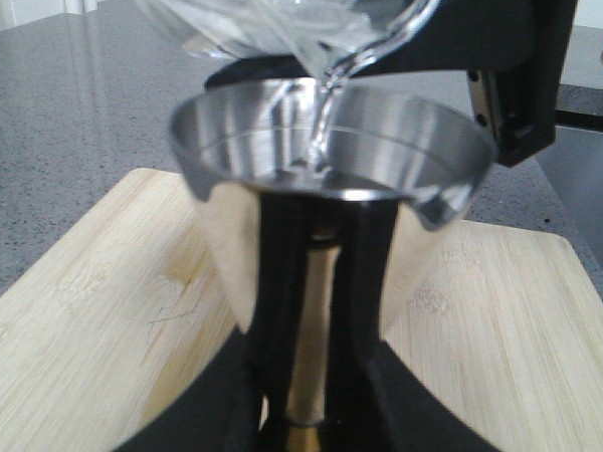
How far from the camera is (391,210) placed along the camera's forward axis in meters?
0.052

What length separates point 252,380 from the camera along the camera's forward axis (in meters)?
0.083

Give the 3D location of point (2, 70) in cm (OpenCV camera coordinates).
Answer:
(-30.2, -15.7, 50.3)

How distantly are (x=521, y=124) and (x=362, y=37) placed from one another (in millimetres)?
64

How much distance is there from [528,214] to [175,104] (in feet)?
1.071

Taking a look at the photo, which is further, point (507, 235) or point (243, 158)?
point (507, 235)

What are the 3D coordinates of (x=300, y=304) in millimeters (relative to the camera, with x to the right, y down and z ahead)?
(0, 10, 63)

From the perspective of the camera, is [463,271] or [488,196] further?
[488,196]

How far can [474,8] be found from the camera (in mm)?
105

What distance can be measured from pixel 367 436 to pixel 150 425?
3.1cm

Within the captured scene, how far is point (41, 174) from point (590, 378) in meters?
0.340

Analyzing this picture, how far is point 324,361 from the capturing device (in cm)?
7.4

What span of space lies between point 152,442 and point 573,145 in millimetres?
800

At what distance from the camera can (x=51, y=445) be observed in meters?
0.164

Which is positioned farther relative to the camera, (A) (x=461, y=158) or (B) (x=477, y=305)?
(B) (x=477, y=305)

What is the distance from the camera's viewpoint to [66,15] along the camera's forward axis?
0.718m

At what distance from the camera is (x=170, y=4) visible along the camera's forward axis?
0.093 m

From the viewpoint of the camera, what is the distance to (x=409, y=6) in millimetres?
103

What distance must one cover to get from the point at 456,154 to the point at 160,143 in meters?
0.358

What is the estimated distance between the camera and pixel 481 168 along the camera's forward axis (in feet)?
0.214

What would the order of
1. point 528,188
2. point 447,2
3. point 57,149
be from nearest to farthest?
point 447,2 < point 57,149 < point 528,188

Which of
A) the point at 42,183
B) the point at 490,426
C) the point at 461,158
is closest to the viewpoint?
the point at 461,158

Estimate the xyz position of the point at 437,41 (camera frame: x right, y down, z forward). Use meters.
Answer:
(0.030, -0.040, 0.107)
